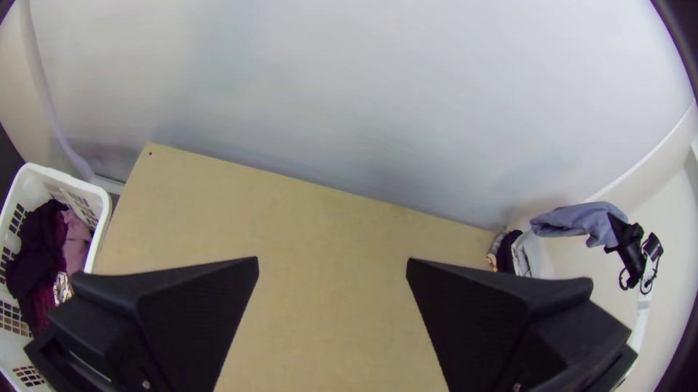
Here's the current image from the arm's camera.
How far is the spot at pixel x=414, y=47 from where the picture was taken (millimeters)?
335 millimeters, roughly.

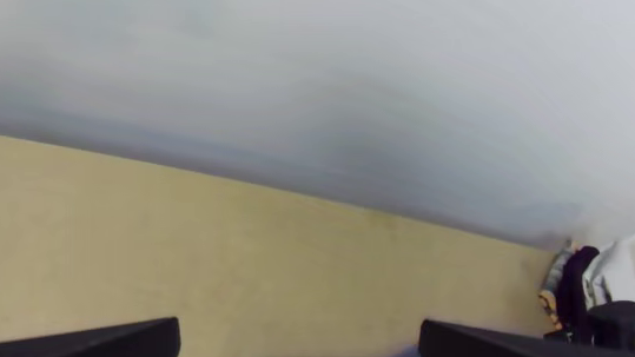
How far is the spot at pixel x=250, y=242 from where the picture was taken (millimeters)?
428 millimeters, roughly.

